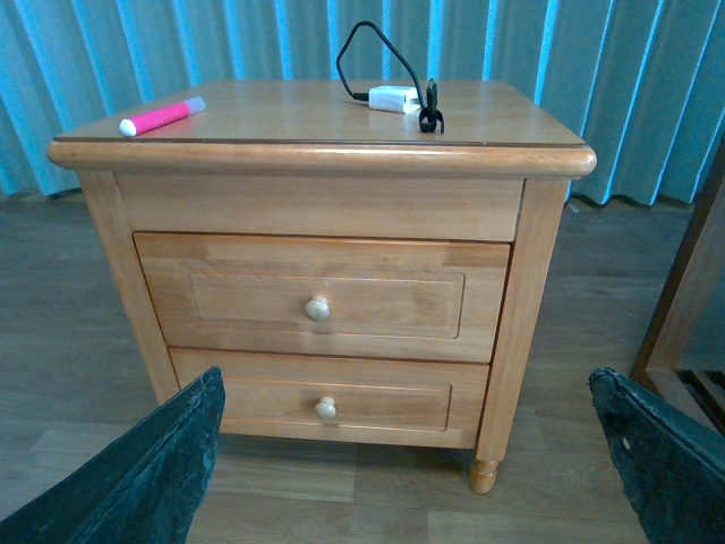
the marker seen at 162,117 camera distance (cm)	44.4
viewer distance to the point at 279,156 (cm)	38.5
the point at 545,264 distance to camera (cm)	42.6
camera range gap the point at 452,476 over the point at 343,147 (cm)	28.0
